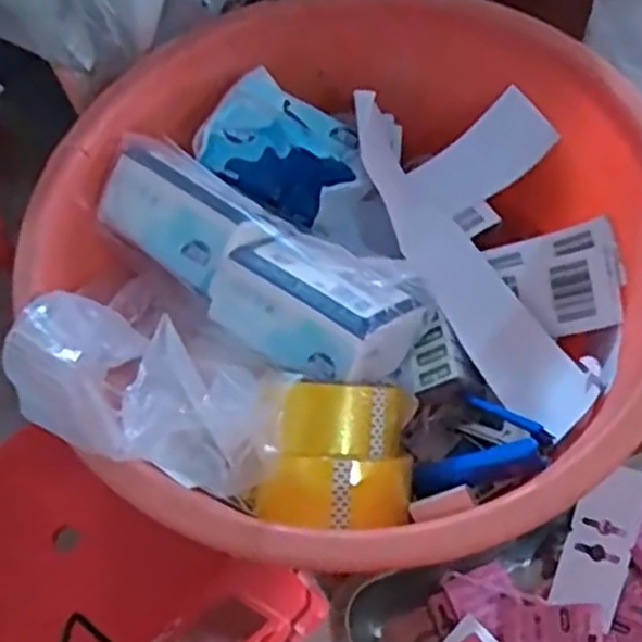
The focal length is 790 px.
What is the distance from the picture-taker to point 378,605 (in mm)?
549

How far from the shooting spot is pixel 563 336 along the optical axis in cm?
58.7

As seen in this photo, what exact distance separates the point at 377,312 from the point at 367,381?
4.8 cm

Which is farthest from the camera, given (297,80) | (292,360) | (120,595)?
(120,595)

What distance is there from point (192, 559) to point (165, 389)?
48.7 cm

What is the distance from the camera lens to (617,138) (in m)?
0.586

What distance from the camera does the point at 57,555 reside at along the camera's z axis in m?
0.891

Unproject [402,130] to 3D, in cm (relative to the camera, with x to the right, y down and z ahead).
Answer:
(7.2, -16.7, 70.4)

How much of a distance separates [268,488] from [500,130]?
0.338 metres

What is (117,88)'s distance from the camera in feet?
2.005

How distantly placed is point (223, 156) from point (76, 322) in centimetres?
20.8

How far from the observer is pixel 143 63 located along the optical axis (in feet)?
2.022

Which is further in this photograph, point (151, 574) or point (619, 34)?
point (151, 574)

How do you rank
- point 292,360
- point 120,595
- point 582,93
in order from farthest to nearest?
point 120,595, point 582,93, point 292,360

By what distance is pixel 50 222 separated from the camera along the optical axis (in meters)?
0.568

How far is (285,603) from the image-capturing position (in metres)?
0.888

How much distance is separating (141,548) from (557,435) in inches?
22.00

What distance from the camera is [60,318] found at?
0.467 meters

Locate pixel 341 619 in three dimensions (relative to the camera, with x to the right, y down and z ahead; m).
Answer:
(0.013, 0.196, 0.512)

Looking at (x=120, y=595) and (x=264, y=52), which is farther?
(x=120, y=595)

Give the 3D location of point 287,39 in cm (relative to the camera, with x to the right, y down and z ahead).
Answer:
(-2.6, -22.6, 65.3)

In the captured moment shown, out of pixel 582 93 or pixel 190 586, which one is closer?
pixel 582 93

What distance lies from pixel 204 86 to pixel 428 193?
19.4 centimetres
